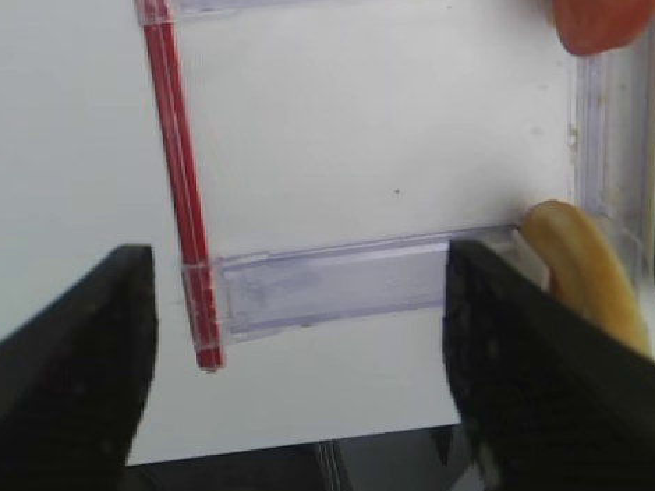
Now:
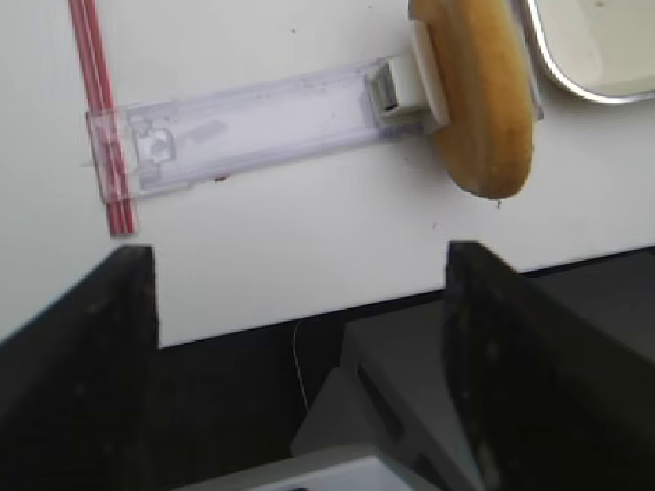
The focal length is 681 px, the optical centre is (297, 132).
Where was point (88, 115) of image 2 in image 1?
[181, 259]
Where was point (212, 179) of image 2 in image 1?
[299, 325]
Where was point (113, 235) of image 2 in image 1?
[202, 366]
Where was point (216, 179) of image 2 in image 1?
[303, 325]
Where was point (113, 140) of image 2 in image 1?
[206, 288]
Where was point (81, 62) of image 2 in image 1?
[176, 210]
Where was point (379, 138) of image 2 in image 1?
hidden
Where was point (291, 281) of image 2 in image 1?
[362, 410]
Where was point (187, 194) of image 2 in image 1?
[274, 336]
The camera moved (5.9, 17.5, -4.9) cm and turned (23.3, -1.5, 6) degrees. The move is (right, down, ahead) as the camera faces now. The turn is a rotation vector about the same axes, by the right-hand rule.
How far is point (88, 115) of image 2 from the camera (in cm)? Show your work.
Match in image 1: (181, 259)
Lens distortion: small
Without the rotation = (181, 259) rotated by (-23.3, 1.5, -6) degrees = (212, 601)
Disparity in y = 601 - 115 = 486 px
Pixels from centre = 601 - 132 = 469 px
Depth = (focal length * move down - pixels from centre * move ahead) / disparity = (681 * 17.5 - 469 * (-4.9)) / 486 = (11917.5 - (-2298.1)) / 486 = 14215.6 / 486 = 29.3 cm
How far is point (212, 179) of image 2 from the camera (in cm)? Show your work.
Match in image 1: (299, 325)
Lens distortion: small
Without the rotation = (299, 325) rotated by (-23.3, 1.5, -6) degrees = (362, 683)
Disparity in y = 683 - 179 = 504 px
Pixels from centre = 683 - 132 = 551 px
Depth = (focal length * move down - pixels from centre * move ahead) / disparity = (681 * 17.5 - 551 * (-4.9)) / 504 = (11917.5 - (-2699.9)) / 504 = 14617.4 / 504 = 29.0 cm
